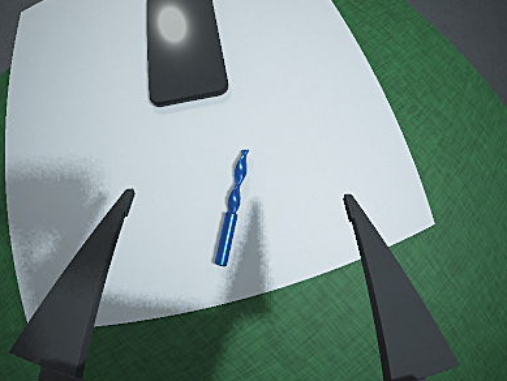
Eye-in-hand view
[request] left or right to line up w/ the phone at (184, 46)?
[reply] Left.
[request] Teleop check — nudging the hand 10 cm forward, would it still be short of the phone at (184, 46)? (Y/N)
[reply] Y
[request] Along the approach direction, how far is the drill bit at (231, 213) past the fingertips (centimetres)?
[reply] Close to 4.7 cm.
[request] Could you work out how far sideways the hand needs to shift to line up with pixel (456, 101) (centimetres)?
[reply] I'd say 23.7 cm right.
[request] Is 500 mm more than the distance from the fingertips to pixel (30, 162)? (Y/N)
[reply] Y
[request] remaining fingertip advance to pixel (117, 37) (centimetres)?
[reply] 20.7 cm forward.
